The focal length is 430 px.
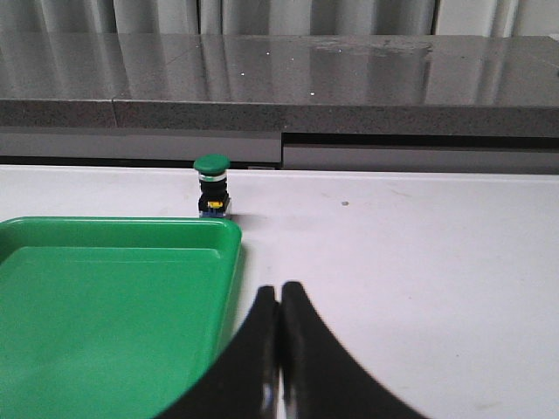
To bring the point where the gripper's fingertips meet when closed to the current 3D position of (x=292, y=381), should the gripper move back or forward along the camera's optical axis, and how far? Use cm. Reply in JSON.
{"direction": "back", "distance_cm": 3.5}

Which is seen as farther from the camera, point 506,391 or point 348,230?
point 348,230

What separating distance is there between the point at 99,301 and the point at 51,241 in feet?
0.381

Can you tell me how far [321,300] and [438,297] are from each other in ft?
0.336

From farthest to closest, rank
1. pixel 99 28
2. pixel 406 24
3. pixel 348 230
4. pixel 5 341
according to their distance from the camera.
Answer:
pixel 99 28
pixel 406 24
pixel 348 230
pixel 5 341

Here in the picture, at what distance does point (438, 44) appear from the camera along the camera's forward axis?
91.1 cm

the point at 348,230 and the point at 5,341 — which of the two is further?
the point at 348,230

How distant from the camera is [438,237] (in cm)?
45.4

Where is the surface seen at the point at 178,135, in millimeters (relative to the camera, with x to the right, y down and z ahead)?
(-146, -91, 600)

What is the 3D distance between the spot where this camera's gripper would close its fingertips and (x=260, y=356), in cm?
3.9

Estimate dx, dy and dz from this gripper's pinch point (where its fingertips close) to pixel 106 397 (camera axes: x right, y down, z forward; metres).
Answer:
(-0.120, 0.102, 0.174)

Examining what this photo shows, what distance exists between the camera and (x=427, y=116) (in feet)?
1.800

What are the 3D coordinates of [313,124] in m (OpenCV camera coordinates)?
(0.040, -0.100, 0.565)

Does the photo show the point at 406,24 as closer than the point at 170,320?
No

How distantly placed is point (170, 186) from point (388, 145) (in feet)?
0.984

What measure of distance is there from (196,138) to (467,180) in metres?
0.369

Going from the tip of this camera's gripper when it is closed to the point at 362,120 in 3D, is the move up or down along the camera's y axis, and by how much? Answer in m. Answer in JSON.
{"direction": "up", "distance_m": 0.136}

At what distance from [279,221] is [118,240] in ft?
0.567

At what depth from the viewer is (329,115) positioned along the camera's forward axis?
0.558m

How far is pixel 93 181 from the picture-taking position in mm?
583

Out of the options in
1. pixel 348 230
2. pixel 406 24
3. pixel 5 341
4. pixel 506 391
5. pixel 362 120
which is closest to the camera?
pixel 506 391

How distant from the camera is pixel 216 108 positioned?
1.859 ft

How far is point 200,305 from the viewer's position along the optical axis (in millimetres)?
369

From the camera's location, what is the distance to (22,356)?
1.060ft

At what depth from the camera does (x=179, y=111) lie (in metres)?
0.573

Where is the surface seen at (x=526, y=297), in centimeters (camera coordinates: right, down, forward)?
(21.1, 8.4, 37.5)
